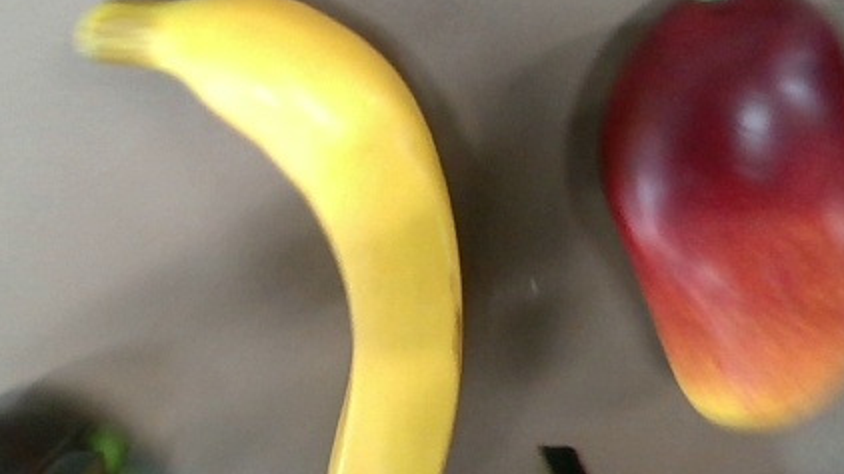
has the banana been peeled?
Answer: no, it doesn't look peeled.
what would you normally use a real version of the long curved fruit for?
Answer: it's normally eaten as a snack.
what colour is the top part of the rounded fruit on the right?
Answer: dark red
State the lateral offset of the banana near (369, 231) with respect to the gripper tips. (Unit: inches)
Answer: right by 0.4 inches
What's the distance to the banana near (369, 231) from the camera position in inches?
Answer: 7.8 inches
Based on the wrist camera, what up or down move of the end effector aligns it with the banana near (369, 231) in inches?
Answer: up by 1.8 inches
